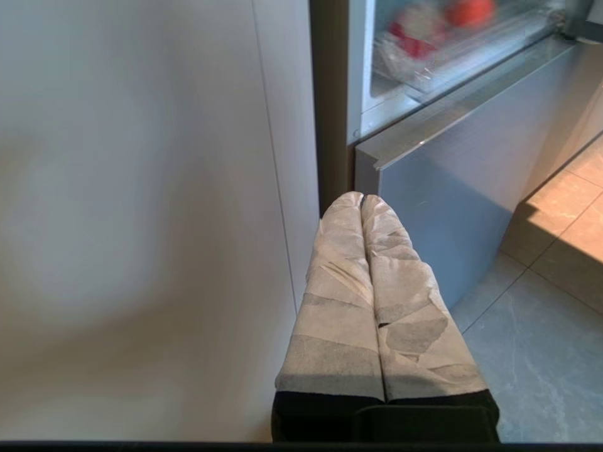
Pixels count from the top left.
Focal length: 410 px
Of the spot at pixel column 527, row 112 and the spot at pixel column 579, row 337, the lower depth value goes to the spot at pixel column 527, row 112.
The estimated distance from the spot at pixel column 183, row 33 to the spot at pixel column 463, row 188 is 0.56 m.
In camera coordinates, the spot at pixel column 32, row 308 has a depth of 0.37 m.
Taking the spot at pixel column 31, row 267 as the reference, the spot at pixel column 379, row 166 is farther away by 0.16 m.
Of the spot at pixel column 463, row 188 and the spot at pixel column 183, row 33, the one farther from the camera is the spot at pixel column 463, row 188.
